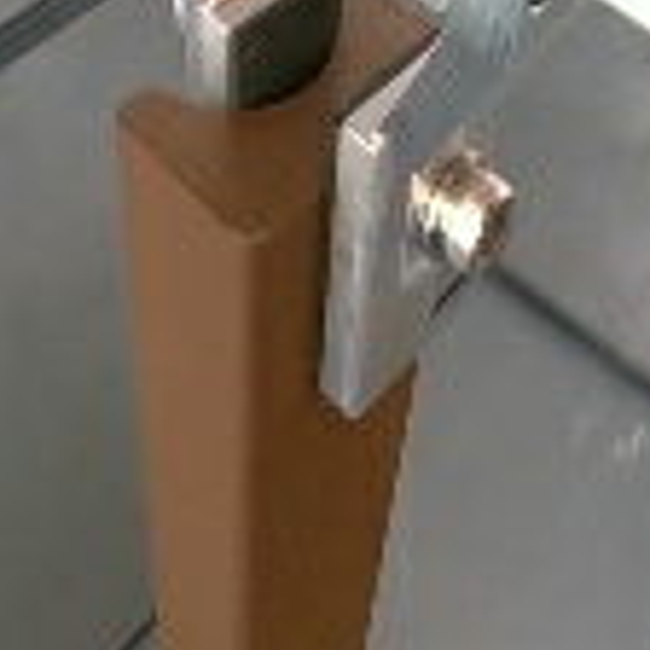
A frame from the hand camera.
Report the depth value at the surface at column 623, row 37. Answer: 590 mm
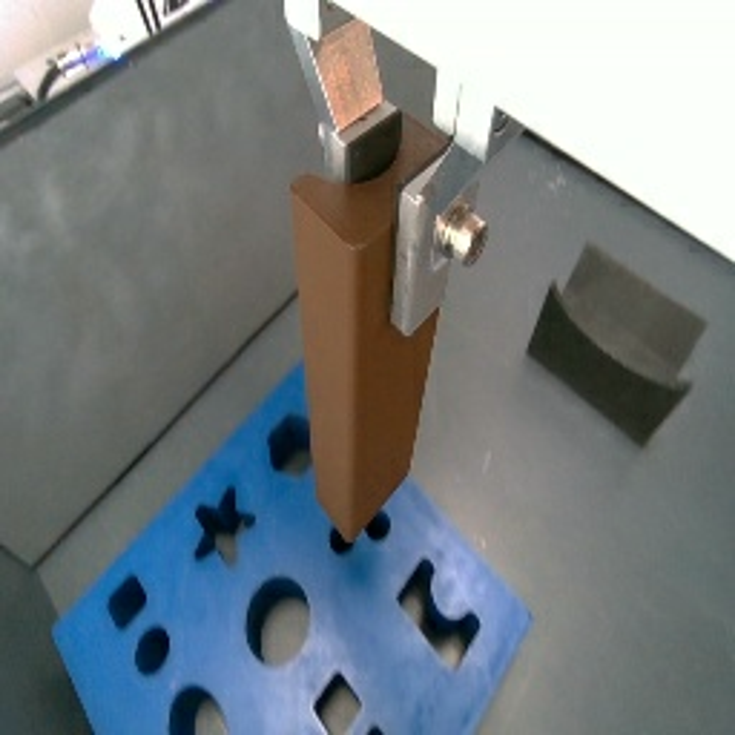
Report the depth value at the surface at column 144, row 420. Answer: 401 mm
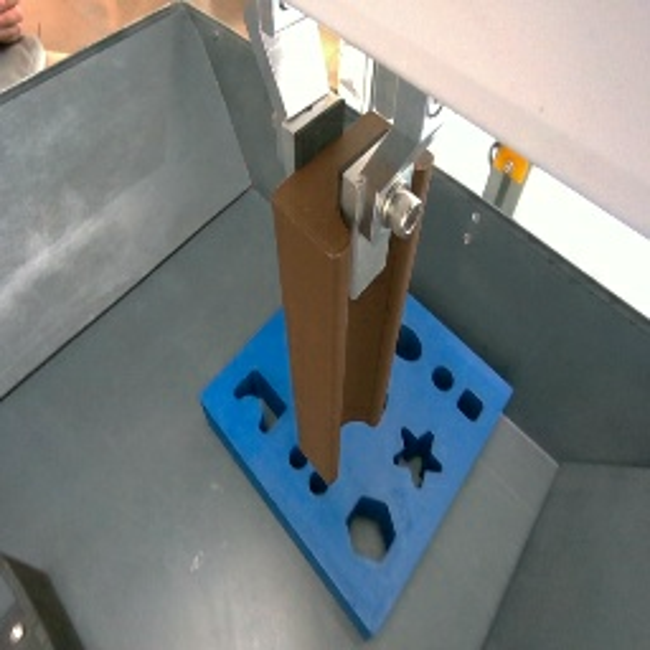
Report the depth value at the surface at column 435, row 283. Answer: 456 mm
